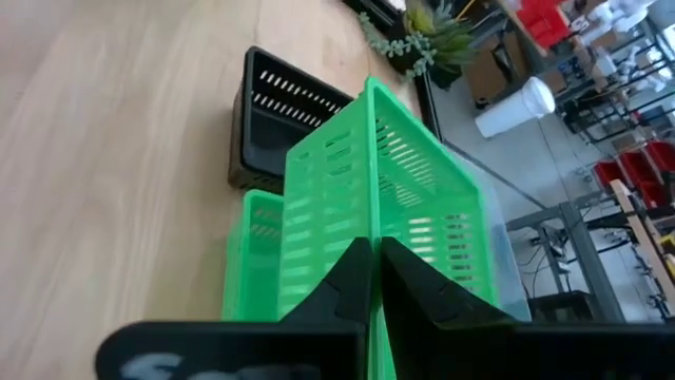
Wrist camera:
Which one's further back, the point at (70, 168) or the point at (654, 245)? -> the point at (654, 245)
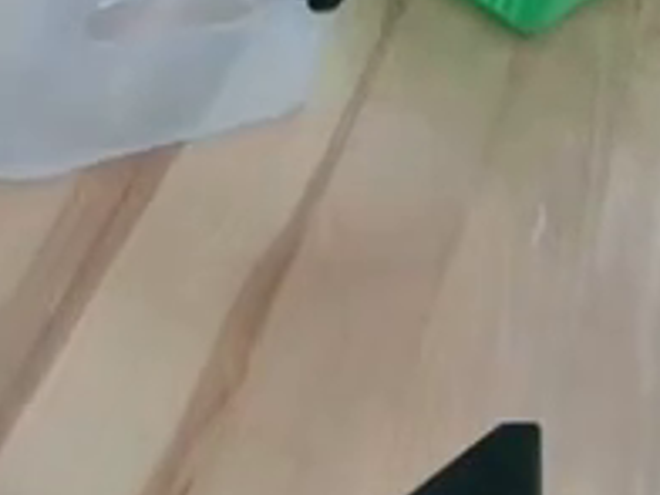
Which one's further back, the point at (415, 106) or the point at (651, 469)? -> the point at (415, 106)
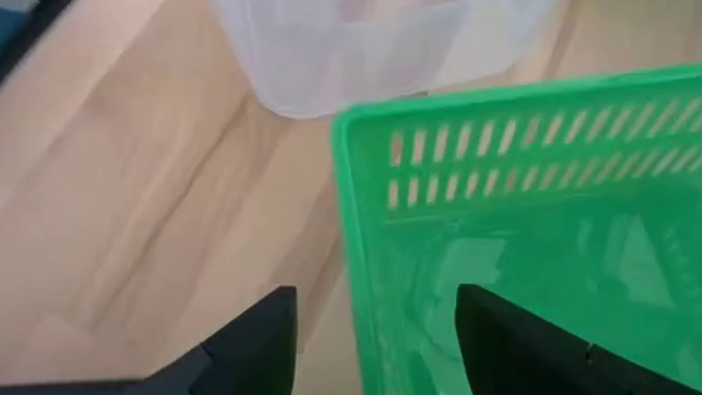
Which one's further back, the point at (448, 22) or the point at (658, 9)? -> the point at (658, 9)
